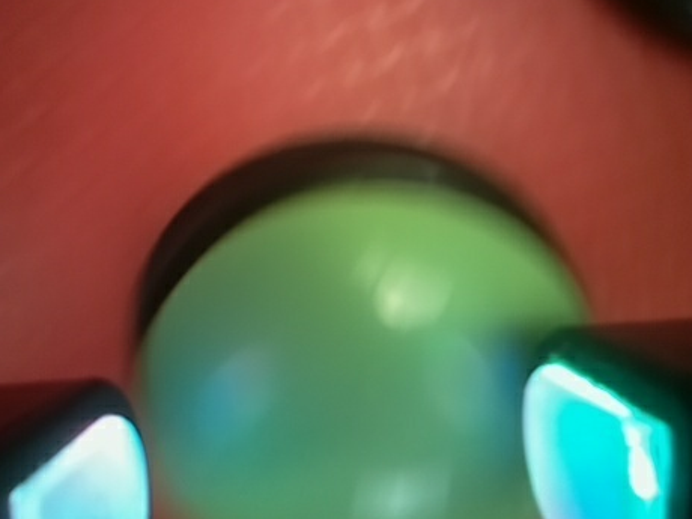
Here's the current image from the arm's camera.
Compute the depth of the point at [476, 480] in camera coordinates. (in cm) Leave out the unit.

8.7

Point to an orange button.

Orange button not found

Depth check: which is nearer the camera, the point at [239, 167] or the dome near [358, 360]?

dome near [358, 360]

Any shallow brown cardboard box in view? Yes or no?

No

